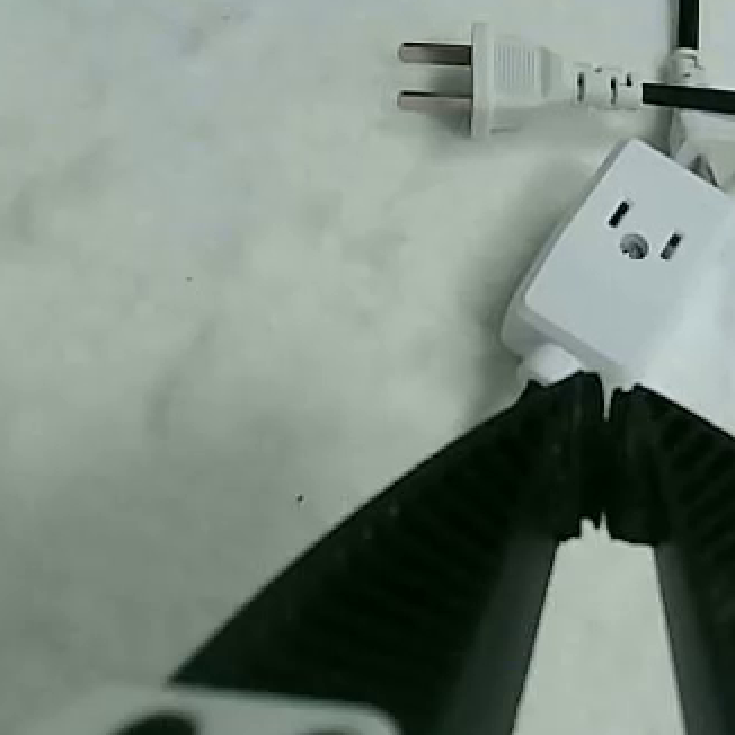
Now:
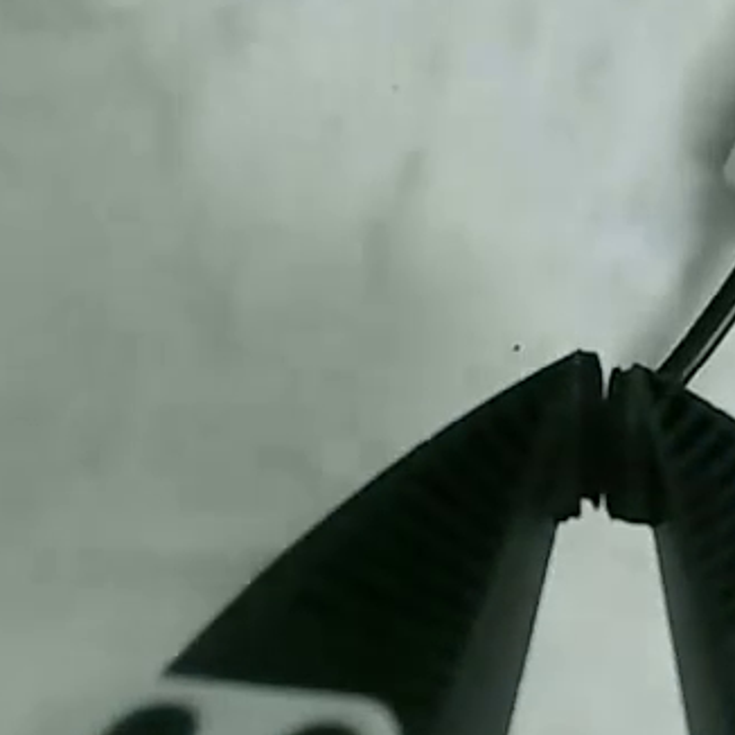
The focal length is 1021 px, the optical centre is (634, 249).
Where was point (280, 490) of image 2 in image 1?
[25, 671]
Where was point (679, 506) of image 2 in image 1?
on the gripper
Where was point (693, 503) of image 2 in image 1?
on the gripper
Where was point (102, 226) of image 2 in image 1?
out of view
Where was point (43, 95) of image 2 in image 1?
out of view
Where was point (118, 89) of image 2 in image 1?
out of view
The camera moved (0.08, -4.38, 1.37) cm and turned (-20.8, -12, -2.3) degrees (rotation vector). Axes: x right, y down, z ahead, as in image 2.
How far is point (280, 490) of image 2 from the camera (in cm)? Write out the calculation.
Match in image 1: (25, 671)
Lens distortion: small
Corrected for the turn = (25, 671) rotated by (20.8, 12, 2.3) degrees = (310, 242)
Disparity in y = 242 - 490 = -248 px
Pixels from centre = 242 - 249 = -7 px
Depth = (focal length · move down - pixels from centre · move ahead) / disparity = (1021 · (-4.38) - (-7) · 1.37) / (-248) = (-4471.98 - (-9.59)) / (-248) = -4462.39 / (-248) = 18.0 cm
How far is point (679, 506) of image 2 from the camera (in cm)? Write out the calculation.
Match in image 1: it moves with the camera, so can't triangulate
Depth ≈ 10.5 cm
